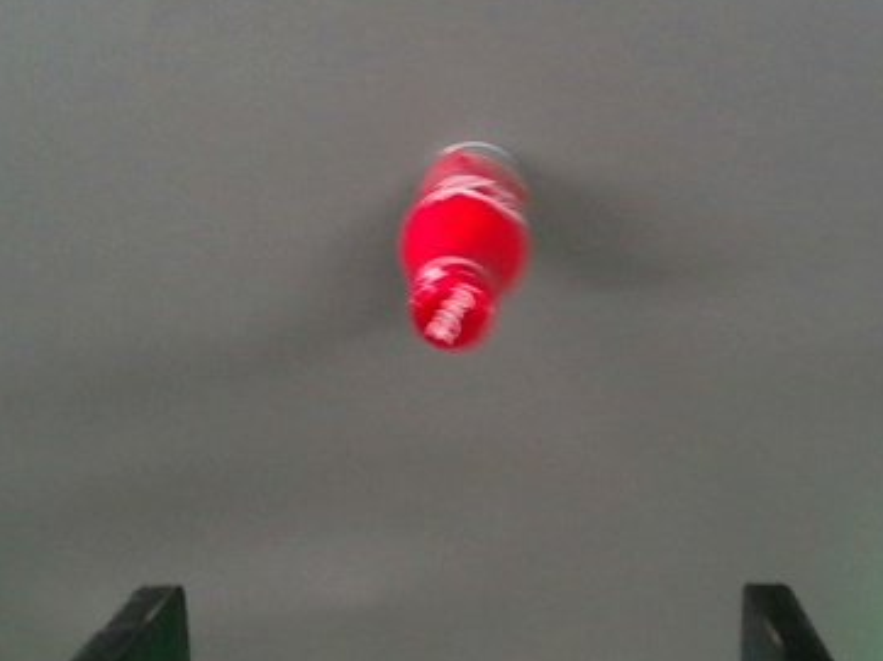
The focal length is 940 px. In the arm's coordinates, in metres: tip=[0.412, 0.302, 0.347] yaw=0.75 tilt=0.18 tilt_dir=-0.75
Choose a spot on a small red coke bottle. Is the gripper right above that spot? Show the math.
Small red coke bottle: at (467, 235)
Going straight down, the gripper lands at: (481, 244)
Error right in the image ~ -0.006 m
Error up in the image ~ 0.003 m
Image right, in the arm's axes = (cos(yaw), sin(yaw)) = (cos(0.75), sin(0.75)) = (0.732, 0.682)
Image up, in the arm's axes = (-sin(yaw), cos(yaw)) = (-0.682, 0.732)
Move = error right * image right + error up * image up = -0.006 * (0.732, 0.682) + 0.003 * (-0.682, 0.732) = (-0.006, -0.002) m
New position = tip + move = (0.412, 0.302) + (-0.006, -0.002) = (0.406, 0.300) m
Distance to move = sqrt((-0.006)**2 + (-0.002)**2) = 0.006 m
Lined up (within 0.02 m)? 0.006 < 0.02, so yes
